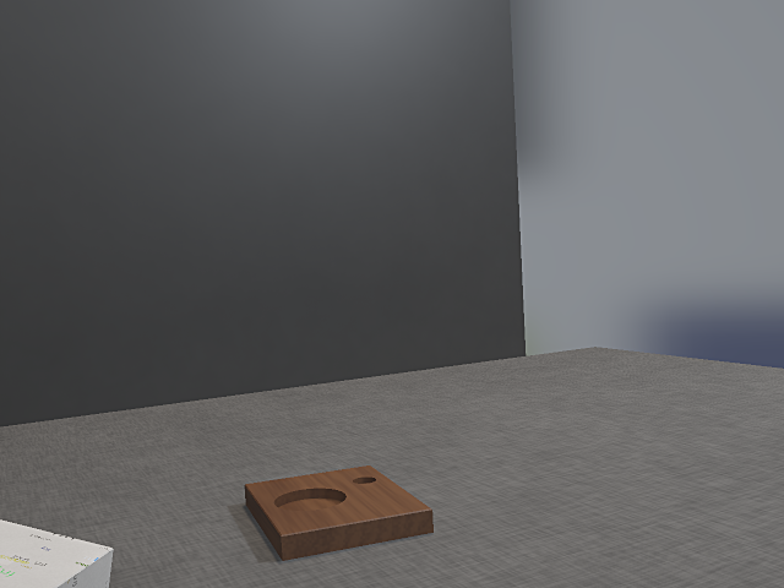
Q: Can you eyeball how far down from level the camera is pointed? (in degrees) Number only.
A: 3
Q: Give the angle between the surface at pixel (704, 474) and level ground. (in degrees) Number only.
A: 0
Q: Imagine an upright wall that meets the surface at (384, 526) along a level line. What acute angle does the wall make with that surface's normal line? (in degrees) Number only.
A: 90
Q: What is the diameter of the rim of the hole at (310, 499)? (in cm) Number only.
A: 3
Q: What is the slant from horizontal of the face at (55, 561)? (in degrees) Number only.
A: 12
